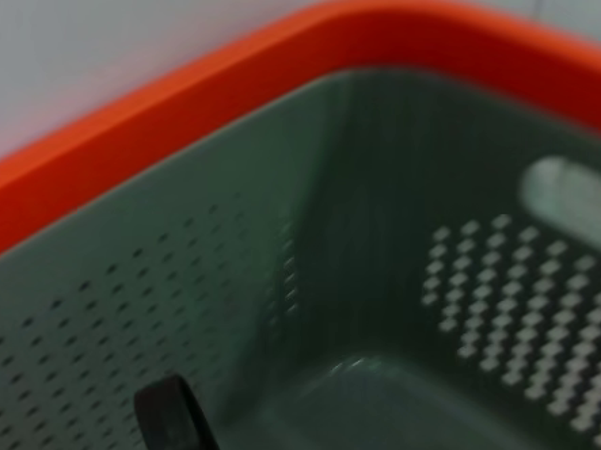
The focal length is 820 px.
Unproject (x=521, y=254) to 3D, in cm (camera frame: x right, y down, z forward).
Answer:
(7.8, 1.0, 30.1)

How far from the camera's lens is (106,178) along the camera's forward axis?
0.238 meters

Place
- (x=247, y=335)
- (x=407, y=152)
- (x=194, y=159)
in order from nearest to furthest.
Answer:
(x=194, y=159), (x=407, y=152), (x=247, y=335)

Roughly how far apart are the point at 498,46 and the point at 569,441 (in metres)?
0.175

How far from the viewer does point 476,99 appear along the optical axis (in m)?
0.272

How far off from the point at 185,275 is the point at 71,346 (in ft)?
0.154

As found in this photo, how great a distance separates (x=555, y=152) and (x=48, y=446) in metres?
0.197

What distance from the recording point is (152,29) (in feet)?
0.784

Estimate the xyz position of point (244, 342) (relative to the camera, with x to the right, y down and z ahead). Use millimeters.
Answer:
(-23, 49, 347)

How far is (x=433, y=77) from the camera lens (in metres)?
0.276

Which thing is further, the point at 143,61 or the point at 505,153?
the point at 505,153

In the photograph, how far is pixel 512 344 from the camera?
13.11 inches

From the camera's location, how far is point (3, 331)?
0.239 m

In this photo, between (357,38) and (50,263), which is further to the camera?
(357,38)

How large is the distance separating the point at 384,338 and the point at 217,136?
15.4 cm

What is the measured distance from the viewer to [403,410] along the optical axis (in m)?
0.375

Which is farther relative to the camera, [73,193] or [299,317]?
[299,317]

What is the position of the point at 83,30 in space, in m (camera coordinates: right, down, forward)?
(-0.059, -0.053, 0.220)

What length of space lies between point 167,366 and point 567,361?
149mm

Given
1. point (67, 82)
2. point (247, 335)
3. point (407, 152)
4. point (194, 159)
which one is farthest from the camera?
point (247, 335)

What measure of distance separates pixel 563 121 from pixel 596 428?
0.136m

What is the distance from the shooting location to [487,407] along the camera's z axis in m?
0.371

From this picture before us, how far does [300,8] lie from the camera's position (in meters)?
0.285
